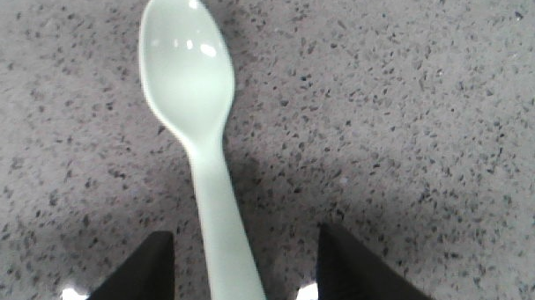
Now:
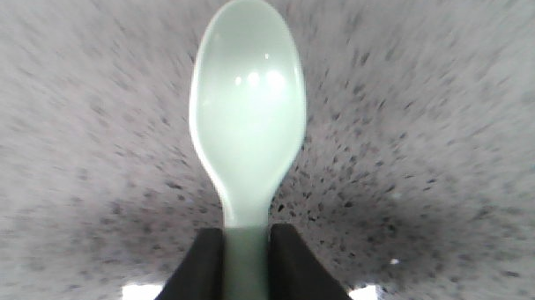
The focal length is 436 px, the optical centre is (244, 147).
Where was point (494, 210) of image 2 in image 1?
[435, 194]
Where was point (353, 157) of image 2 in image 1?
[302, 144]
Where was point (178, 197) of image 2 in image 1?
[122, 186]
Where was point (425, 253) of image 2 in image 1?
[372, 238]
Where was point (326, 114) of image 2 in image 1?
[275, 102]
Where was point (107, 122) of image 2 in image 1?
[44, 108]
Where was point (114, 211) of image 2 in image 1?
[51, 203]
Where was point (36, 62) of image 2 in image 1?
out of view
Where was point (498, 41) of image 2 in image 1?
[433, 34]
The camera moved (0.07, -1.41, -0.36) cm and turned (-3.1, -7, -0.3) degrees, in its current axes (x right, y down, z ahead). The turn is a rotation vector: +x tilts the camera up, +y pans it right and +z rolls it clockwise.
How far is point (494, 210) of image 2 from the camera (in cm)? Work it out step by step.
In image 1: (435, 194)
Lens distortion: small
Corrected for the turn = (435, 194) rotated by (3.1, 7, 0.3) degrees = (501, 174)
Shift in y = 174 - 210 = -36 px
Pixels from centre = 174 - 147 = 27 px
Depth = (focal length * move down - pixels from centre * move ahead) / shift = (436 * (-1.41) - 27 * (-0.36)) / (-36) = (-614.76 - (-9.72)) / (-36) = -605.04 / (-36) = 16.8 cm
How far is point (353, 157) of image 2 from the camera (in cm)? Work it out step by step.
In image 1: (302, 144)
Lens distortion: small
Corrected for the turn = (302, 144) rotated by (3.1, 7, 0.3) degrees = (358, 120)
Shift in y = 120 - 157 = -37 px
Pixels from centre = 120 - 147 = -27 px
Depth = (focal length * move down - pixels from centre * move ahead) / shift = (436 * (-1.41) - (-27) * (-0.36)) / (-37) = (-614.76 - 9.72) / (-37) = -624.48 / (-37) = 16.9 cm
